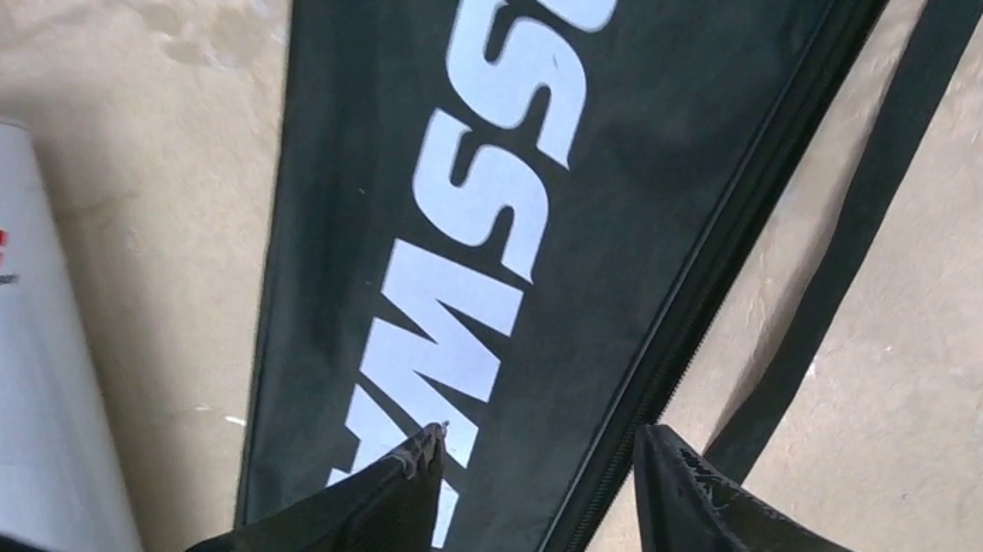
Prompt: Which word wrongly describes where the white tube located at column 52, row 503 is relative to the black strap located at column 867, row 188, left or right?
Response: right

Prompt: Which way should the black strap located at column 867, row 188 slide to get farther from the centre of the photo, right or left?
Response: right

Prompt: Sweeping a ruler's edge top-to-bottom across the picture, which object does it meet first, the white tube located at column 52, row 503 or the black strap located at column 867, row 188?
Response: the black strap

